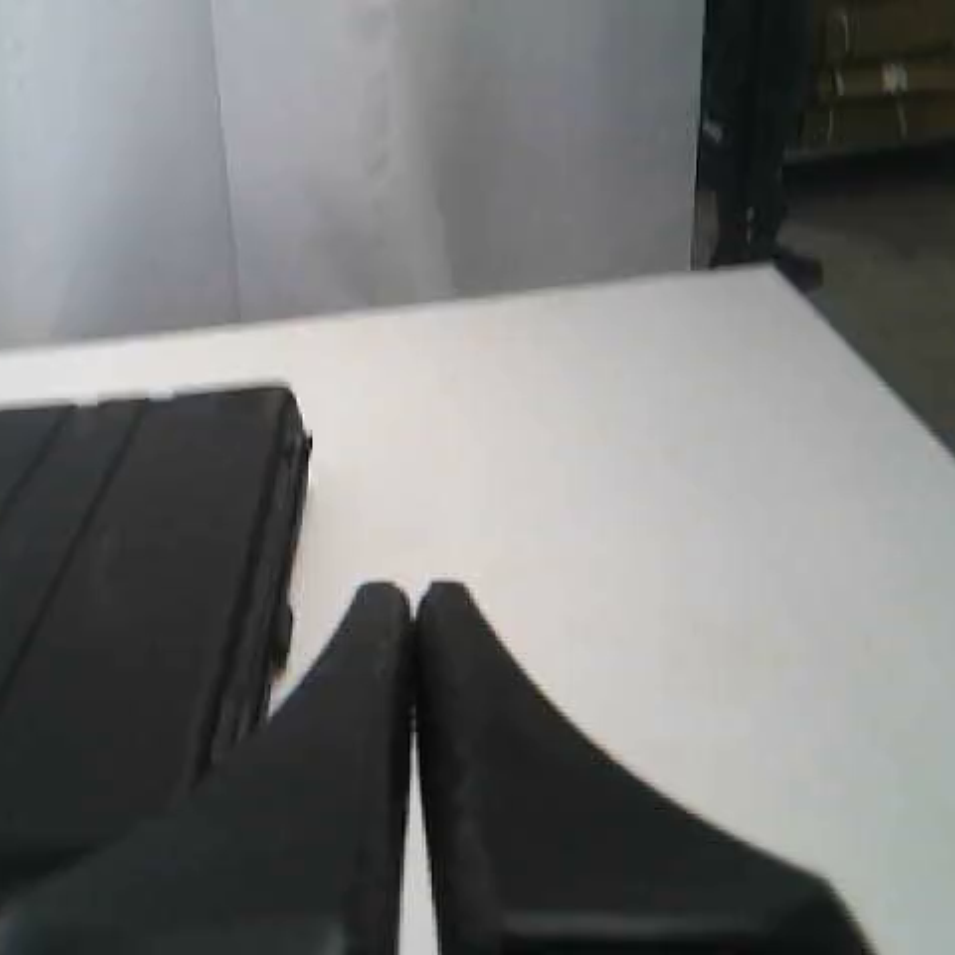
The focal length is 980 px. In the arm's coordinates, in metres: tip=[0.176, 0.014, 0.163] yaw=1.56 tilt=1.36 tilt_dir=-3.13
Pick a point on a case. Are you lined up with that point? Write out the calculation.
Case: pixel (24, 637)
Going straight down, the gripper lands: below the image
Offset right in the image ≈ -0.145 m
Offset up in the image ≈ 0.175 m
Image right, in the arm's axes = (cos(yaw), sin(yaw)) = (cos(1.56), sin(1.56)) = (0.011, 1.000)
Image up, in the arm's axes = (-sin(yaw), cos(yaw)) = (-1.000, 0.011)
Move = offset right * image right + offset up * image up = -0.145 * (0.011, 1.000) + 0.175 * (-1.000, 0.011) = (-0.177, -0.143) m
Goal = tip + move = (0.176, 0.014) + (-0.177, -0.143) = (-0.001, -0.129) m
Distance to move = sqrt((-0.177)^2 + (-0.143)^2) = 0.228 m
Lined up (within 0.02 m)? 0.228 >= 0.02, so no
